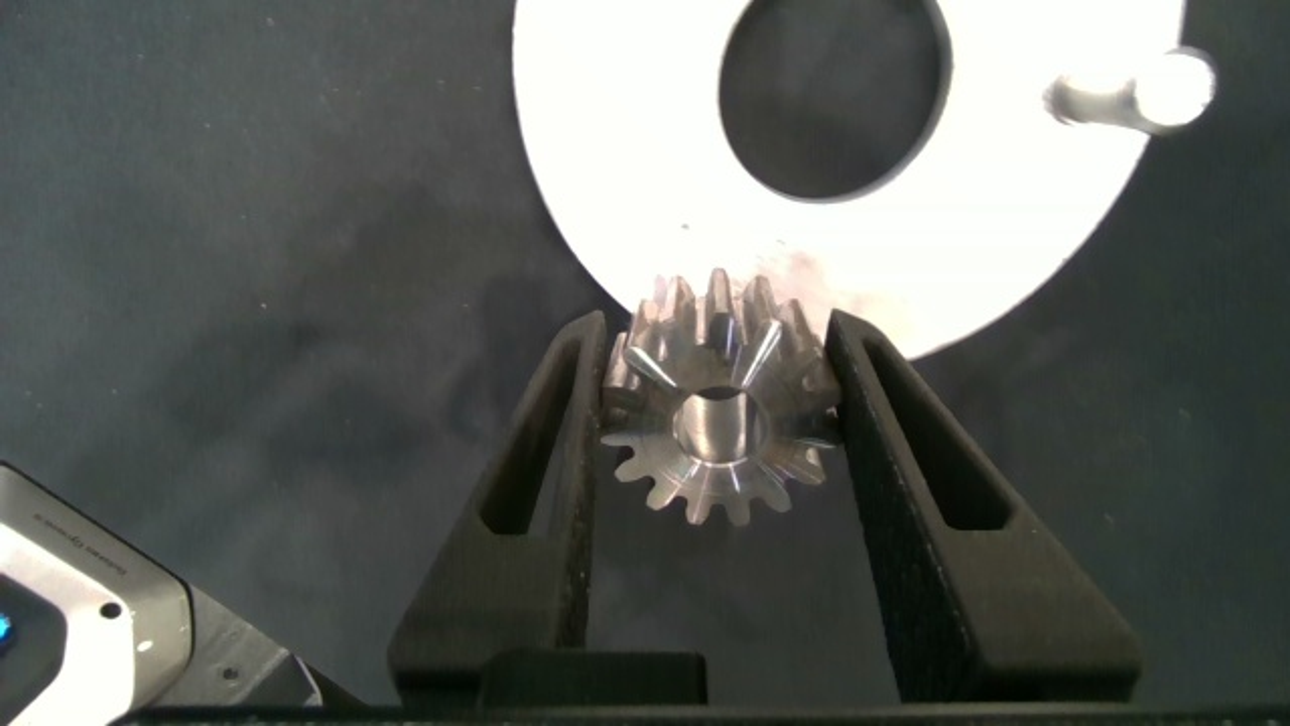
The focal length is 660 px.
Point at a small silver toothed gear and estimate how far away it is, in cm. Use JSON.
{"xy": [722, 392], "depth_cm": 11.0}
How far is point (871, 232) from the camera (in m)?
0.153
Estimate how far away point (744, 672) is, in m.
0.228
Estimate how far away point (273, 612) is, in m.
0.225
